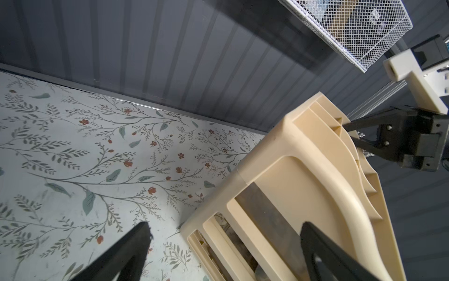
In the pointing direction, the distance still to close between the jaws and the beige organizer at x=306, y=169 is 0.051 m.
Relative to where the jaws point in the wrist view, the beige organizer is 0.004 m up.
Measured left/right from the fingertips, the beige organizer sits 0.072 m to the right.
